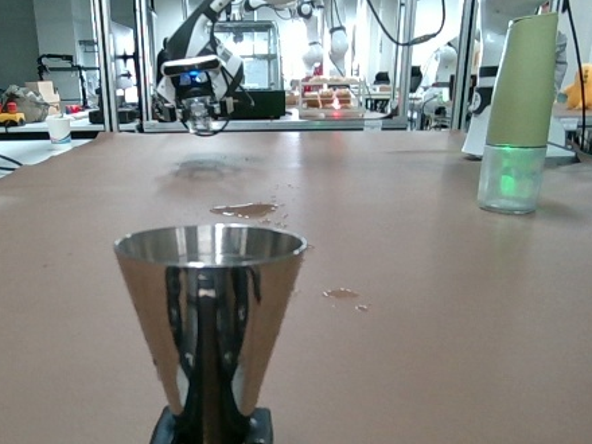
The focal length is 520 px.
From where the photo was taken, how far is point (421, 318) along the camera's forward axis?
377mm

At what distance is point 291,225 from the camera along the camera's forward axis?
2.048 feet

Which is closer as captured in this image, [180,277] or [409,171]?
[180,277]

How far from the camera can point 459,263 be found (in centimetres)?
50.0

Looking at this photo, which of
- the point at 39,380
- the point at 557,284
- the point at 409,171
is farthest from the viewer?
the point at 409,171

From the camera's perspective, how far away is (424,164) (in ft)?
3.612

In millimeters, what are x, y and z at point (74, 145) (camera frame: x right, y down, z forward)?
(-652, -224, 1498)

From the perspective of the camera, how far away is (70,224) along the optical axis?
0.619 m

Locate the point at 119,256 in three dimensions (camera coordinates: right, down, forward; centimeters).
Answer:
(-3.9, 0.8, 11.3)

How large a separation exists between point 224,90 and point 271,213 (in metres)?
0.448

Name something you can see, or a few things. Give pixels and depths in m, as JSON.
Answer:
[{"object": "tall pale yellow-green bottle", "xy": [520, 112], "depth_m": 0.667}, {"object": "silvery hourglass measuring cup", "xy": [206, 314], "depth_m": 0.108}]

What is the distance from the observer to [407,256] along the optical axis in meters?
0.515

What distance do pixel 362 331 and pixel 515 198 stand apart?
1.384 feet

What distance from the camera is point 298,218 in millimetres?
654

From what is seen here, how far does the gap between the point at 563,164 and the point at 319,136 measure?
75.0 cm

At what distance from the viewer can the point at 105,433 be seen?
0.780ft

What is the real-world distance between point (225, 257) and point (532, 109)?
618 millimetres

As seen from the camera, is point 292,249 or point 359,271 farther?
point 359,271
